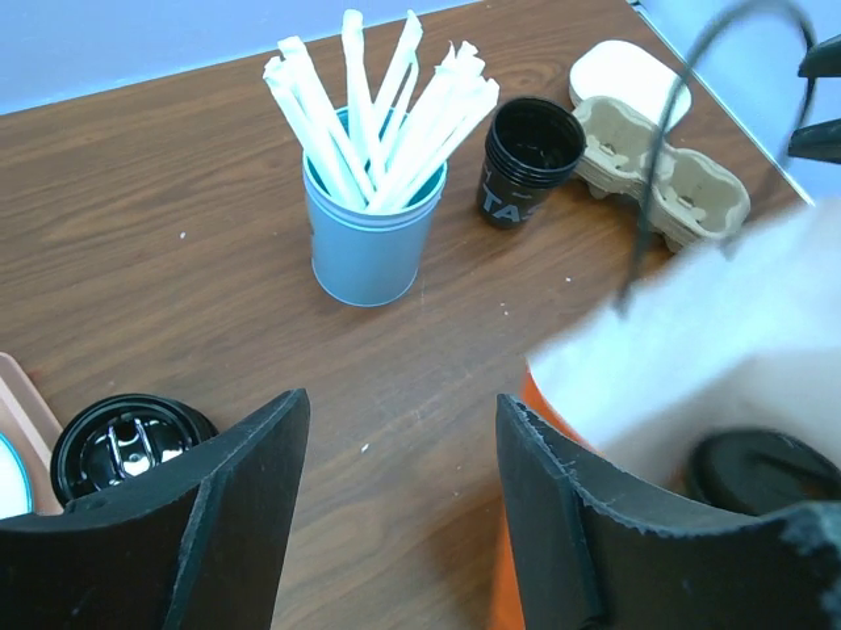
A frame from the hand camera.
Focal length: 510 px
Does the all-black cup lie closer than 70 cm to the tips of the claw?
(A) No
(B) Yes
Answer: (B)
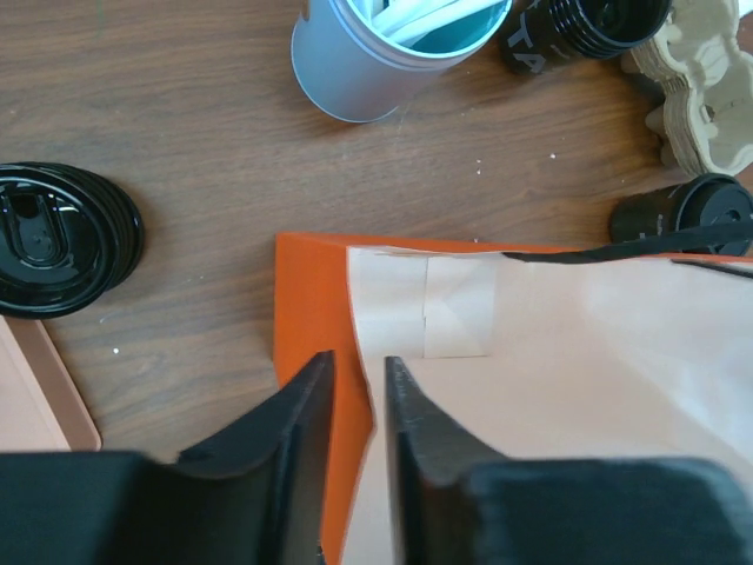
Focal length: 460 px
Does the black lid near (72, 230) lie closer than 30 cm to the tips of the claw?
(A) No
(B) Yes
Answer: (B)
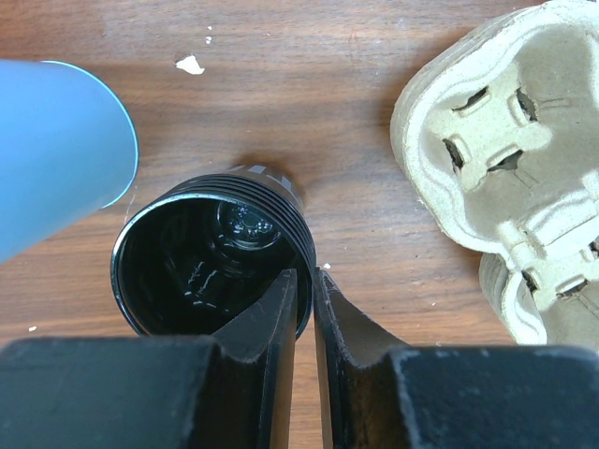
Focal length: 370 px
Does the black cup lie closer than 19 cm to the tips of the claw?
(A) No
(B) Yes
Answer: (B)
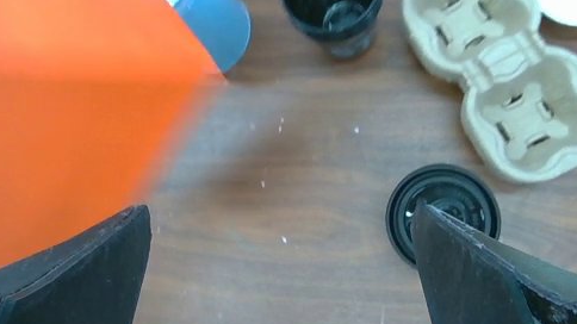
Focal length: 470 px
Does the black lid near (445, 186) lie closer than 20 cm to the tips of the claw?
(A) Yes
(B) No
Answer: (B)
